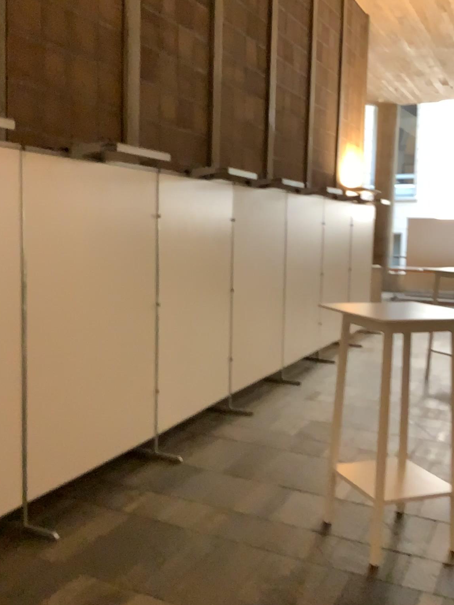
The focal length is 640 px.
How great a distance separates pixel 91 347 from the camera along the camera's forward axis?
3.68 meters

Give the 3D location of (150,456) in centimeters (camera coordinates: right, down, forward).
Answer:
(-52, 104, 433)

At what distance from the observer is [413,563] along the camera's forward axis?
122 inches

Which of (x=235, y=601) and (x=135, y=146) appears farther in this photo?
(x=135, y=146)

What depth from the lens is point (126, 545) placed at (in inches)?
124

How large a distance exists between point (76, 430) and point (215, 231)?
195 cm

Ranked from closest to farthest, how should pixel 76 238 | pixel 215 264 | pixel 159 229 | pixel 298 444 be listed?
pixel 76 238 < pixel 159 229 < pixel 298 444 < pixel 215 264

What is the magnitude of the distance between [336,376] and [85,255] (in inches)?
60.5

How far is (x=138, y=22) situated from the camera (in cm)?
424

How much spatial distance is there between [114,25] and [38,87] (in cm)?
89

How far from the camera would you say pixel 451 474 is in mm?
3258

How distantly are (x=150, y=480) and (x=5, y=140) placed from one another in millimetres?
2191

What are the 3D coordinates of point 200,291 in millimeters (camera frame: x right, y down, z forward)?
(-199, -85, 4779)

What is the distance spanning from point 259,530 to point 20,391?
1.41m

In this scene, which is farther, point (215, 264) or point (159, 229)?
point (215, 264)

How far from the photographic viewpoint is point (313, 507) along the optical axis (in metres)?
3.61

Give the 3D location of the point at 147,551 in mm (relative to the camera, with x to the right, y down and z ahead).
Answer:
(-382, 1192, 3096)

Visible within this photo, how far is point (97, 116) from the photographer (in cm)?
397

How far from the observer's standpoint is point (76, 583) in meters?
2.81

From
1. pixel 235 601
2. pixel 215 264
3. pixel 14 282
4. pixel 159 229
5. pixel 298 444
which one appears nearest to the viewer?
pixel 235 601

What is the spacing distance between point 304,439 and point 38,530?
2.12 m

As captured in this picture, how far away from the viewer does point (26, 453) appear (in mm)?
3264

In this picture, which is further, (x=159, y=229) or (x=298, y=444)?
(x=298, y=444)
